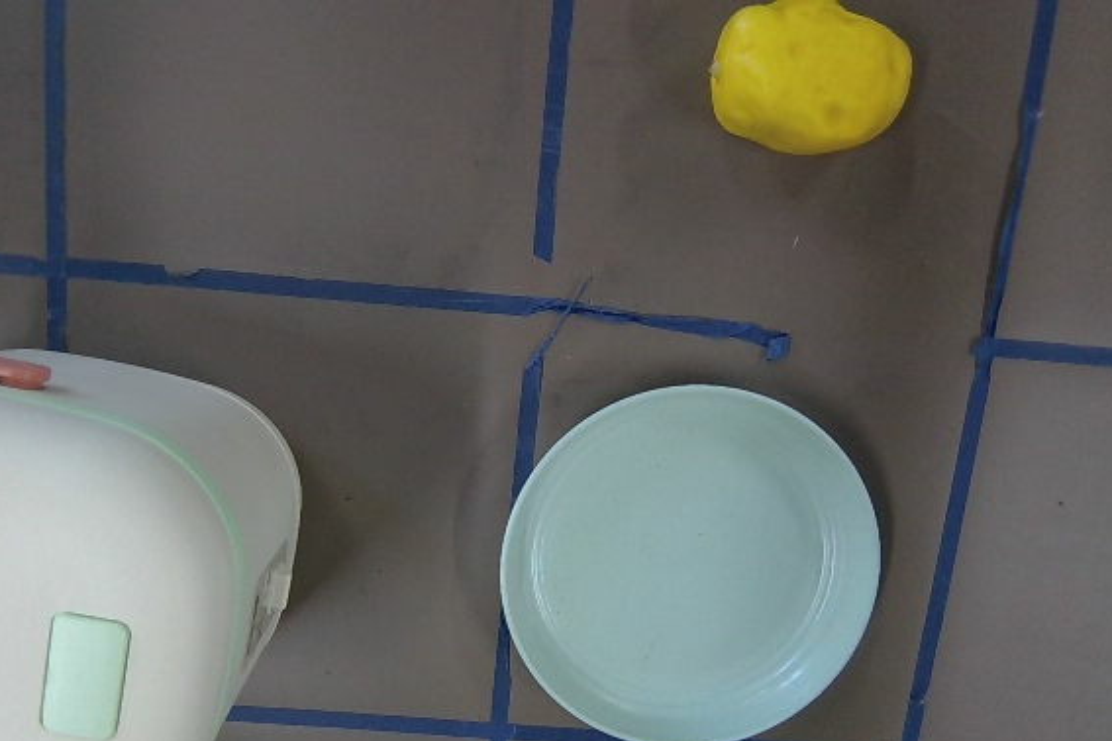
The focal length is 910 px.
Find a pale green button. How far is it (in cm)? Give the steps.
Location: (87, 655)
Opposite edges: (47, 672), (123, 681)
Size in pixels = √((123 − 47)² + (681 − 672)²) = 77 px
True size ≈ 2.5 cm
Depth = focal length × true size / size in pixels = 910 × 2.5 / 77 = 29.5 cm
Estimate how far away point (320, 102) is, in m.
0.446
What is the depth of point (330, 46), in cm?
44.1
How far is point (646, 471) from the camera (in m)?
0.480
